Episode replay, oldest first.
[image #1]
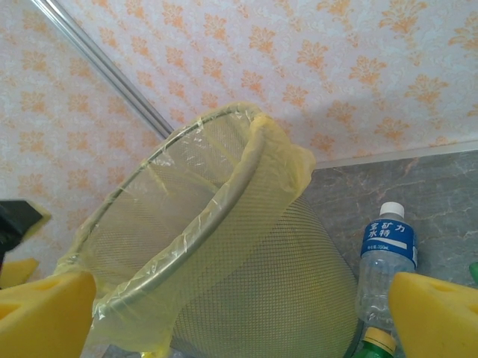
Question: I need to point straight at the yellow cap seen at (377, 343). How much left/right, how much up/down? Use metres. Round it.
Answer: right: 0.14 and down: 0.22

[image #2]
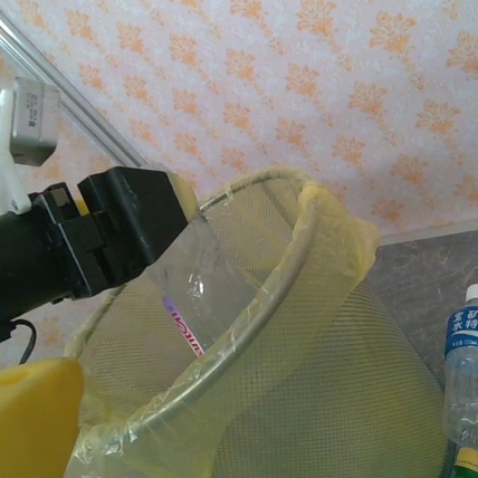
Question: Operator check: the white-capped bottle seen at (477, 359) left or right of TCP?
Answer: right

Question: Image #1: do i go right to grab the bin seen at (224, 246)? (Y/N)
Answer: N.

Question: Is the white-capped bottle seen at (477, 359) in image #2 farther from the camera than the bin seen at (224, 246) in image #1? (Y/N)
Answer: Y.

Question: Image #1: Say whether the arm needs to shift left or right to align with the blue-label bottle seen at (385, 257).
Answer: right

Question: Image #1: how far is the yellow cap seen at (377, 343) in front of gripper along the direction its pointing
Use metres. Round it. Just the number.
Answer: 0.13

